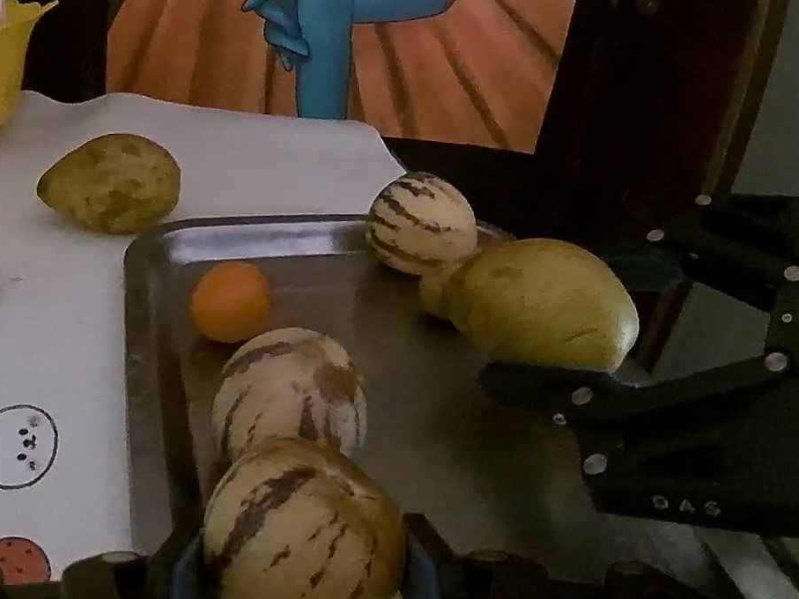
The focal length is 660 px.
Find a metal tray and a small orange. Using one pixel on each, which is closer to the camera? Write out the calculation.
Metal tray: pixel (158, 378), depth: about 22.7 cm
Small orange: pixel (230, 300), depth: about 25.0 cm
Depths: 22.7 < 25.0
Closer: metal tray
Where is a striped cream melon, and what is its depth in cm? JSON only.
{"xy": [303, 541], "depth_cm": 12.8}
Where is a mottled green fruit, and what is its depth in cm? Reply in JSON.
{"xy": [111, 181], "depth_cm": 30.1}
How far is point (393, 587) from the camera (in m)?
0.136
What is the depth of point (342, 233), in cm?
33.8
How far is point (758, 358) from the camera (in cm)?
15.5
